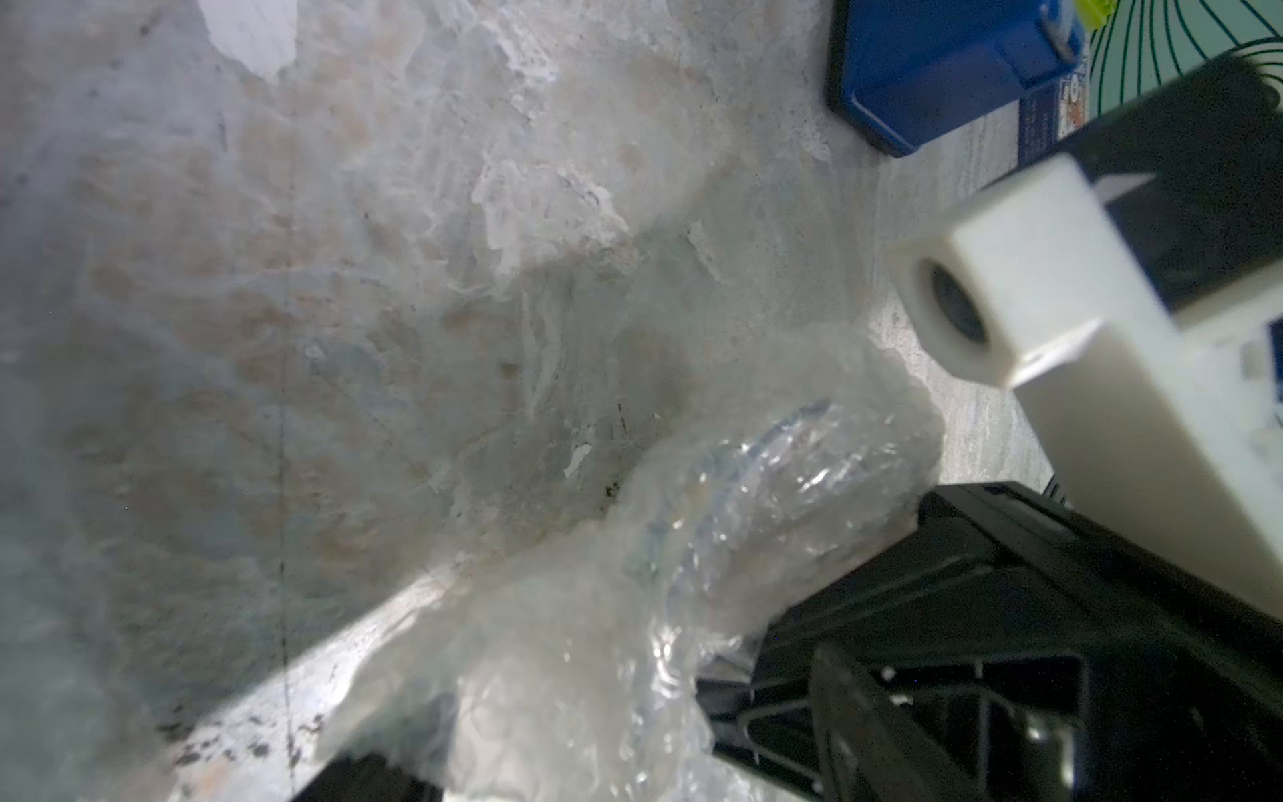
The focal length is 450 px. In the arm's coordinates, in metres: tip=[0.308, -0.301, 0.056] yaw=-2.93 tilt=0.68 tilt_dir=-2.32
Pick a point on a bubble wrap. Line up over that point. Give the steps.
Bubble wrap: pixel (465, 711)
Spot straight below the gripper: (545, 571)
Error right in the image ~ -0.033 m
Error up in the image ~ -0.001 m
Image right, in the arm's axes = (cos(yaw), sin(yaw)) = (cos(-2.93), sin(-2.93)) = (-0.978, -0.210)
Image up, in the arm's axes = (-sin(yaw), cos(yaw)) = (0.210, -0.978)
Move = error right * image right + error up * image up = -0.033 * (-0.978, -0.210) + (-0.001) * (0.210, -0.978) = (0.032, 0.008) m
New position = tip + move = (0.308, -0.301) + (0.032, 0.008) = (0.340, -0.293) m
Distance to move = sqrt(0.032**2 + 0.008**2) = 0.033 m
Lined up already (within 0.02 m)? 0.033 >= 0.02, so no
